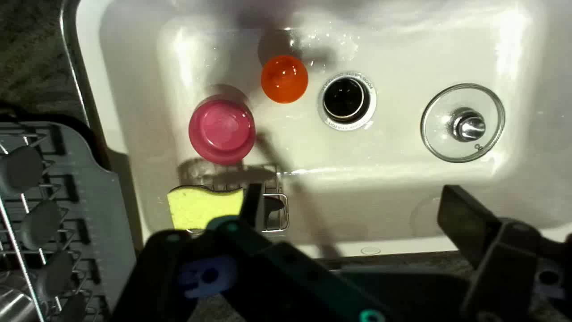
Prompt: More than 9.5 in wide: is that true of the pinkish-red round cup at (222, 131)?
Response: Nope

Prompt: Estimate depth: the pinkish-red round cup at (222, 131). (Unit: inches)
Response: 25.0 in

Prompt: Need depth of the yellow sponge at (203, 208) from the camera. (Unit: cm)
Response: 50.5 cm

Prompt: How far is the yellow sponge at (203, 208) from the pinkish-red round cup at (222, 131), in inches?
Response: 7.3 in

